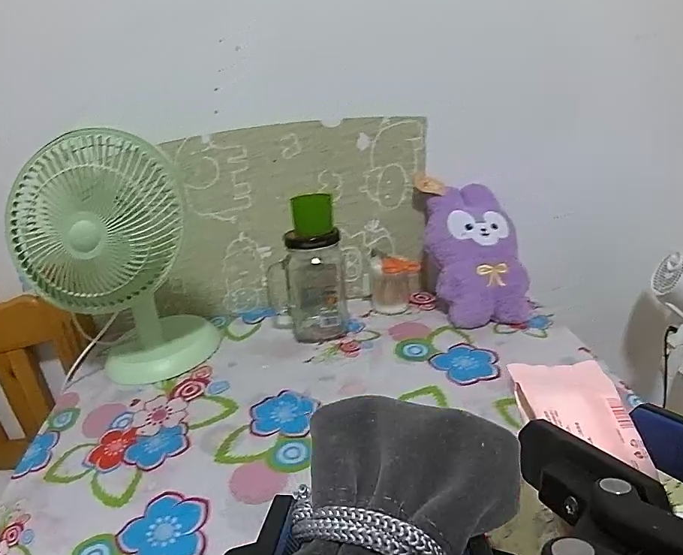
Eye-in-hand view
Range to the point at (441, 75)? Tell me briefly.
Answer: 644 millimeters, roughly.
Range to the point at (10, 416)? Tell me briefly.
Answer: 710 millimeters, roughly.
Range to the point at (511, 83)? Tell me briefly.
Answer: 654 millimeters, roughly.
